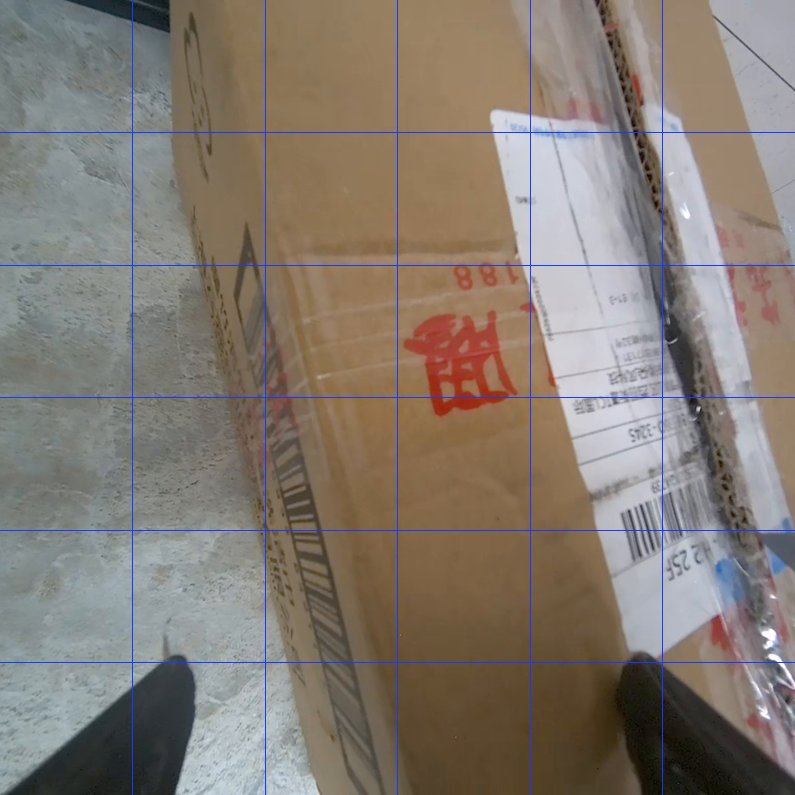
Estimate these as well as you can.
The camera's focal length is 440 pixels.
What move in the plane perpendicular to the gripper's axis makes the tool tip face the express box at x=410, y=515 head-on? Right by 0.002 m; up by 0.039 m.
